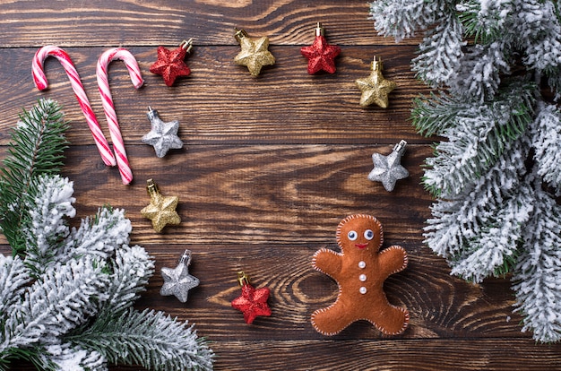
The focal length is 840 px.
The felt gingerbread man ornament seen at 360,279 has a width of 10 centimeters.
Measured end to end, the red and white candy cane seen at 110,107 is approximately 14 centimeters.
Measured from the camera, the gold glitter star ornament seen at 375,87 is 83 centimeters away.
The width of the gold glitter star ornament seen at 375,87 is 4 centimeters.
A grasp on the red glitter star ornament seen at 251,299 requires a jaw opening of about 4 centimeters.
